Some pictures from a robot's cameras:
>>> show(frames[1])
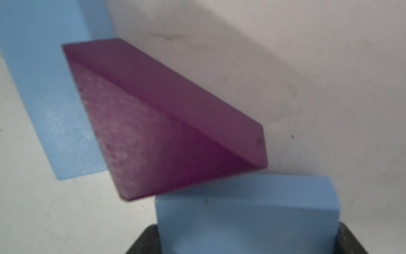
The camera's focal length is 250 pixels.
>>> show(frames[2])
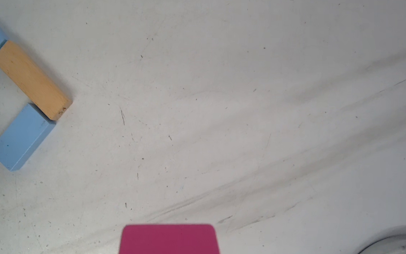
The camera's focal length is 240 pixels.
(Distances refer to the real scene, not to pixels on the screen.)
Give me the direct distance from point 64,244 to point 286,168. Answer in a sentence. Measured in 3D, the distance from point 64,244 to point 286,168 is 249 mm.
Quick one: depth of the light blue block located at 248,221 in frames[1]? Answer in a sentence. Along the camera's viewing axis, the light blue block located at 248,221 in frames[1] is 87 mm out.
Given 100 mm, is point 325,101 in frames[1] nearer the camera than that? yes
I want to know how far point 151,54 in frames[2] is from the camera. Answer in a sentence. The depth of point 151,54 in frames[2] is 250 mm.
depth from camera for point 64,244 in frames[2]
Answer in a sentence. The depth of point 64,244 in frames[2] is 229 mm.
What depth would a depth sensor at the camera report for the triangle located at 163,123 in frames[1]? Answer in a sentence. Looking through the camera, the triangle located at 163,123 in frames[1] is about 68 mm away.
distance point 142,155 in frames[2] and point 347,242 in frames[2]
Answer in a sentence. The direct distance between point 142,155 in frames[2] and point 347,242 in frames[2] works out to 240 mm.
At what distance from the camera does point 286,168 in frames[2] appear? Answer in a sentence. Looking through the camera, point 286,168 in frames[2] is about 267 mm away.
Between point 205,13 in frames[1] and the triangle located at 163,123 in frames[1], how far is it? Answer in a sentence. In the real scene, the triangle located at 163,123 in frames[1] and point 205,13 in frames[1] are separated by 39 mm, point to point.
